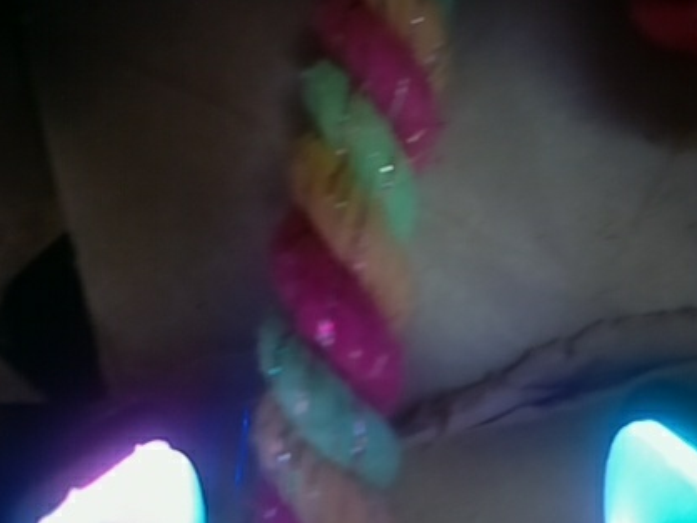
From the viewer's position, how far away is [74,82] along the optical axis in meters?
0.086

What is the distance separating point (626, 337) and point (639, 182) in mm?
25

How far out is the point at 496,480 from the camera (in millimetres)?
91

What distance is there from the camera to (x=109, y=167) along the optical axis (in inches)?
3.46

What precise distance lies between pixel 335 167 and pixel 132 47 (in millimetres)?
44

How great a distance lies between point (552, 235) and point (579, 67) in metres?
0.026

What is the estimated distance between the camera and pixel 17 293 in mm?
89

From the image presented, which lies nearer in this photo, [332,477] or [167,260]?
[332,477]

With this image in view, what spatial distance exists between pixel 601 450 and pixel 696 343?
0.077 feet

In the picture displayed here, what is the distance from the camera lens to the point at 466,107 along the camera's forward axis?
82 millimetres

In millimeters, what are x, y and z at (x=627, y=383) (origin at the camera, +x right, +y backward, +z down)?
(46, -88, 20)

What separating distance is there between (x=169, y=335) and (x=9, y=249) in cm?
2.9

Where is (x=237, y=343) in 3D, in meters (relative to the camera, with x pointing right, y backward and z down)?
(-0.018, -0.090, 0.013)

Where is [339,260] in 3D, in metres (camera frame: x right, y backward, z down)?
(-0.001, -0.065, 0.000)

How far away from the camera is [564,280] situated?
3.35 inches

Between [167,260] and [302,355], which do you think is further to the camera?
[167,260]

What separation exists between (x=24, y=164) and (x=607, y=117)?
9.2 cm

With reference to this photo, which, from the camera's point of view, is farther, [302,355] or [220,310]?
[220,310]

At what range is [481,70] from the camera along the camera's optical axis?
8.1 centimetres

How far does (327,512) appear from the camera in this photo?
6.6 centimetres

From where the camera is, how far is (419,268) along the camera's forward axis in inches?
3.41
